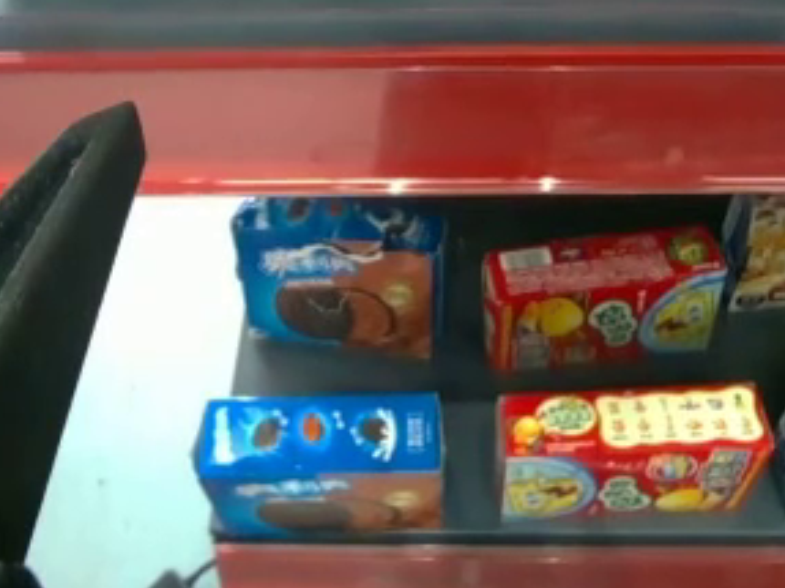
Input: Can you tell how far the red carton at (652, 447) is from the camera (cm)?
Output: 48.2 centimeters.
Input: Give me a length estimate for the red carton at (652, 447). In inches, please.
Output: 5.8 inches.
